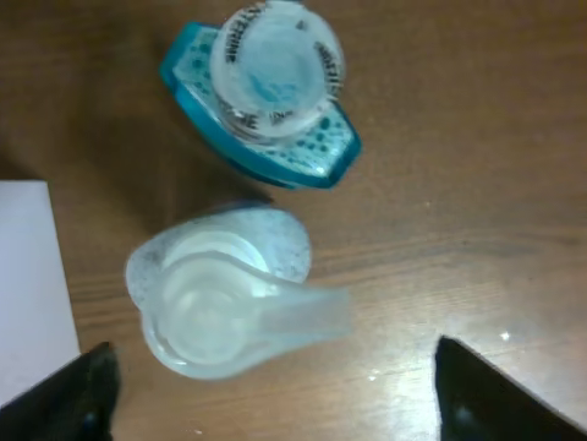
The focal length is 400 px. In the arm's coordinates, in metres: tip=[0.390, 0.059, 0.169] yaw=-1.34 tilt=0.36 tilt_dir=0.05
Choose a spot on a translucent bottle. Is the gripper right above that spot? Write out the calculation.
Translucent bottle: at (223, 300)
Where the gripper would land: (258, 346)
Offset right in the picture ~ -0.010 m
Offset up in the picture ~ 0.012 m
Picture right, in the arm's axes = (cos(yaw), sin(yaw)) = (cos(-1.34), sin(-1.34)) = (0.229, -0.973)
Picture up, in the arm's axes = (-sin(yaw), cos(yaw)) = (0.973, 0.229)
Move = offset right * picture right + offset up * picture up = -0.010 * (0.229, -0.973) + 0.012 * (0.973, 0.229) = (0.009, 0.012) m
Target = tip + move = (0.390, 0.059) + (0.009, 0.012) = (0.399, 0.071) m
Distance to move = sqrt(0.009**2 + 0.012**2) = 0.015 m
Lined up (within 0.02 m)? 0.015 < 0.02, so yes
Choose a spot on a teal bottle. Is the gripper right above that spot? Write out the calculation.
Teal bottle: at (268, 91)
Where the gripper would land: (258, 346)
Offset right in the picture ~ 0.001 m
Offset up in the picture ~ 0.065 m
Picture right, in the arm's axes = (cos(yaw), sin(yaw)) = (cos(-1.34), sin(-1.34)) = (0.229, -0.973)
Picture up, in the arm's axes = (-sin(yaw), cos(yaw)) = (0.973, 0.229)
Move = offset right * picture right + offset up * picture up = 0.001 * (0.229, -0.973) + 0.065 * (0.973, 0.229) = (0.063, 0.014) m
Target = tip + move = (0.390, 0.059) + (0.063, 0.014) = (0.453, 0.073) m
Distance to move = sqrt(0.063**2 + 0.014**2) = 0.065 m
Lined up (within 0.02 m)? 0.065 >= 0.02, so no
